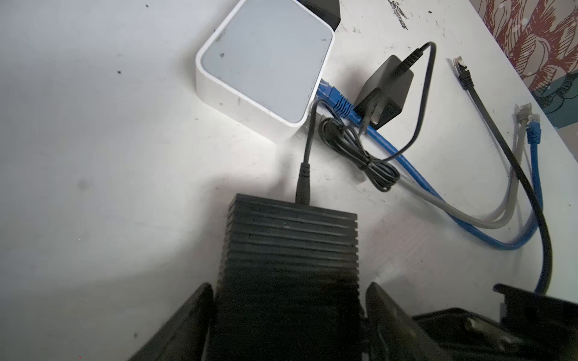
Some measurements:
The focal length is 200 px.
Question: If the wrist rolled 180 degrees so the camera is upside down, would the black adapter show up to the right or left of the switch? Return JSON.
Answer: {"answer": "left"}

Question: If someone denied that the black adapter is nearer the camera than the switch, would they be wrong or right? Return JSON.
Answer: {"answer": "right"}

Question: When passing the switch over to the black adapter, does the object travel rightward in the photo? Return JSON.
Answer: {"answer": "yes"}

